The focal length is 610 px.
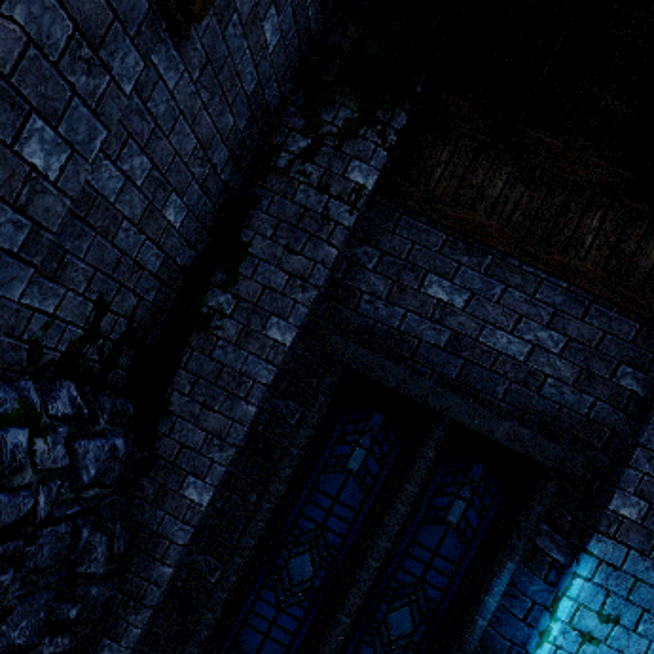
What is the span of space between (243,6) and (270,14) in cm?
45

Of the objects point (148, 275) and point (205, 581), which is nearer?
point (148, 275)

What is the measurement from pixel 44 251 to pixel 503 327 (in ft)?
12.0

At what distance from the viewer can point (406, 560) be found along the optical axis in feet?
17.2

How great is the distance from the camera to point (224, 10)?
13.5ft

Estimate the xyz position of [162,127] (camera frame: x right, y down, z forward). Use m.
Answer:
(-1.04, -1.23, 3.99)

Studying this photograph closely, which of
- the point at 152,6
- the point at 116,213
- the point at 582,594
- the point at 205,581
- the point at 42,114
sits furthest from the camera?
the point at 205,581

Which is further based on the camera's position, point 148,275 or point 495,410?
point 495,410

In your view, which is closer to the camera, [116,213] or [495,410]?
[116,213]

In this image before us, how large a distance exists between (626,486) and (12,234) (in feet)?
14.7

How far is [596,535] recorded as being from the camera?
180 inches

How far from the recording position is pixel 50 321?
371cm

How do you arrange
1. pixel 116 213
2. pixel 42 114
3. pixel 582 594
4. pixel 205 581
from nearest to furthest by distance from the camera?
1. pixel 42 114
2. pixel 116 213
3. pixel 582 594
4. pixel 205 581

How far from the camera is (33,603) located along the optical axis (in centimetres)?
394

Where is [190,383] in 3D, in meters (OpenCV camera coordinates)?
(-1.14, 0.50, 5.04)

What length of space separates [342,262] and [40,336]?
264 cm

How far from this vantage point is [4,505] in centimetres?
316

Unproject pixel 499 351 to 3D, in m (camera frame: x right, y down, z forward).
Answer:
(1.46, 0.24, 5.18)

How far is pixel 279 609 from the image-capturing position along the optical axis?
523 centimetres

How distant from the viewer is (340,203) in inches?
206

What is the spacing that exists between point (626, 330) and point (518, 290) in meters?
0.94

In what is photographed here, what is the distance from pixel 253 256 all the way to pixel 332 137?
1.22 meters

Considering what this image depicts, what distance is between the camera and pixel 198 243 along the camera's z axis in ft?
17.2
